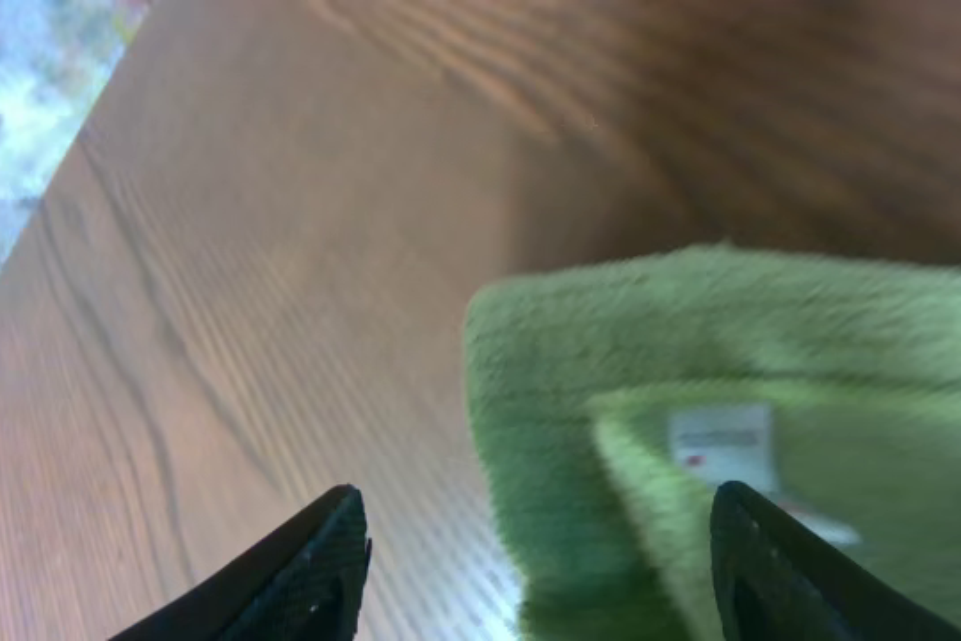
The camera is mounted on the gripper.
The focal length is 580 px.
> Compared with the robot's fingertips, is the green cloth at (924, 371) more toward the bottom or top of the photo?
top
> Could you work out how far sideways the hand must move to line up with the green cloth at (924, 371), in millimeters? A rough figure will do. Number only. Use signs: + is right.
80
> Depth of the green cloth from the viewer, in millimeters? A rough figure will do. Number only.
117
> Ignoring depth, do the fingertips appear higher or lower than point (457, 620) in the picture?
higher
